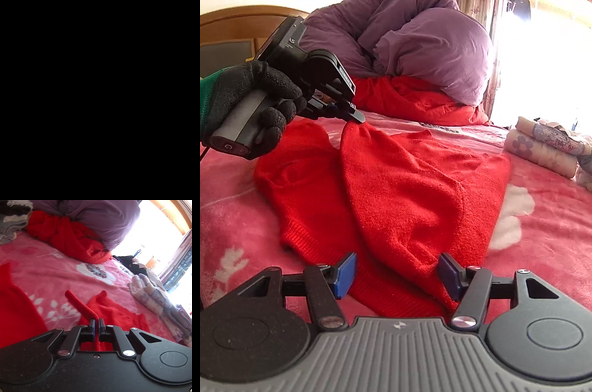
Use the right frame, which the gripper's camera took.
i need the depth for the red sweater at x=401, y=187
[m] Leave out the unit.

0.223

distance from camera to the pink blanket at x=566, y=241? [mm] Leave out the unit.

216

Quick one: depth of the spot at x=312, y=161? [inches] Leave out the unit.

10.8

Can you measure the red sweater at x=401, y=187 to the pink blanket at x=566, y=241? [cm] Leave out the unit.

21.7

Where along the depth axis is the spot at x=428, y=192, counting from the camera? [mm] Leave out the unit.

225

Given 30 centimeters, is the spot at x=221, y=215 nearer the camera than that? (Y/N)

Y

